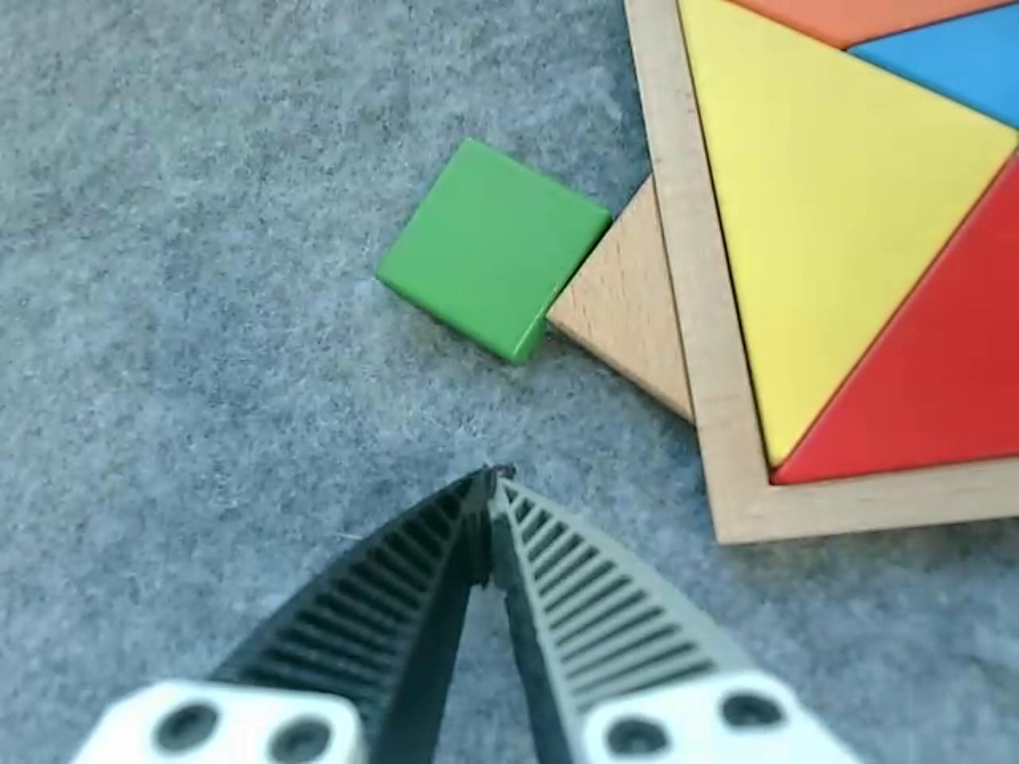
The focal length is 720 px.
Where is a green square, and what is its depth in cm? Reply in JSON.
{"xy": [497, 237], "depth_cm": 14.1}
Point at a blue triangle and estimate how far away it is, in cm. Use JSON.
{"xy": [964, 56], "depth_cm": 12.2}
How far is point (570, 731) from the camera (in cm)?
7.4
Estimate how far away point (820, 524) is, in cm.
11.8
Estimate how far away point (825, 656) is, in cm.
12.2
